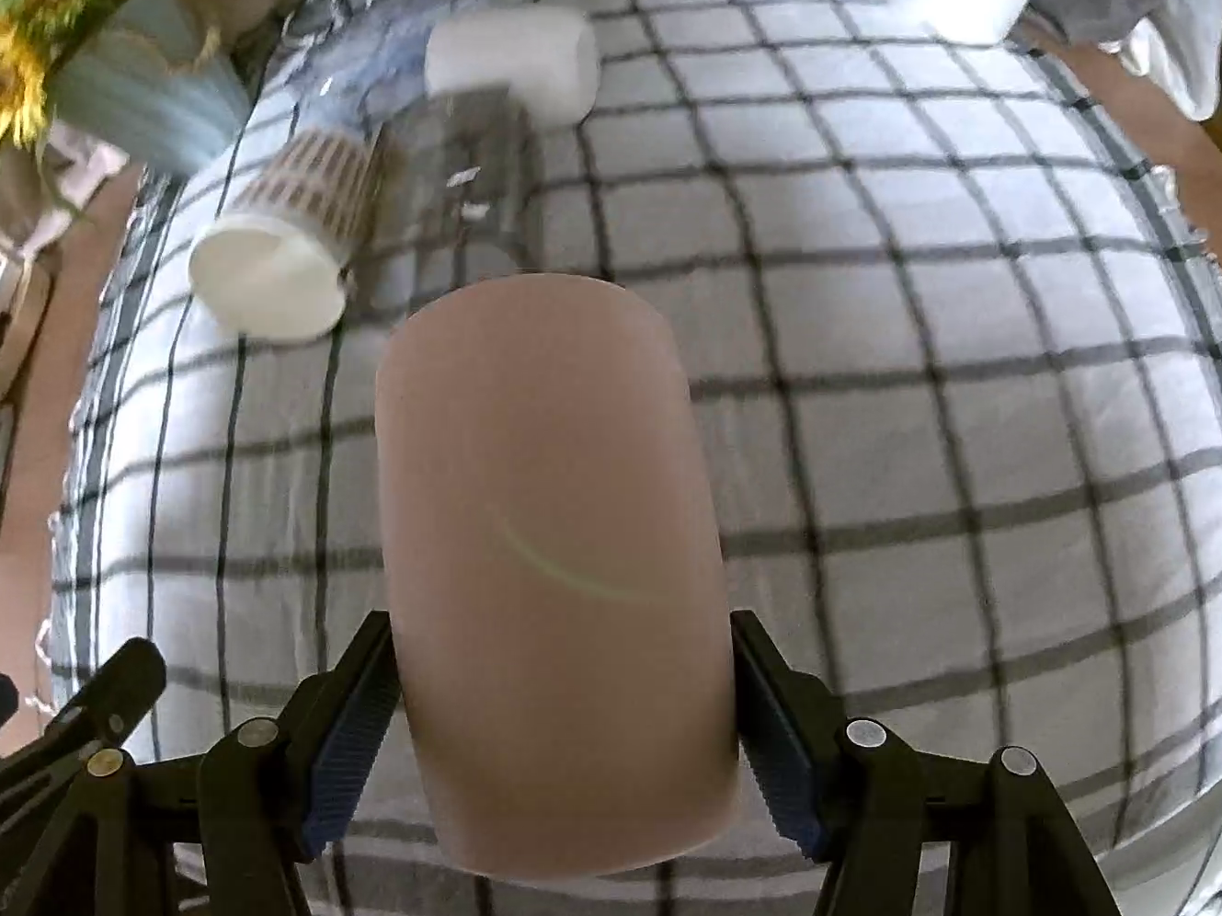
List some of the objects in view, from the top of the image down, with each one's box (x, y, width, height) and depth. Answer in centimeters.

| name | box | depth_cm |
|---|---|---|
| white cup | [424, 4, 176, 125] | 19.4 |
| patterned paper cup | [188, 131, 189, 209] | 19.8 |

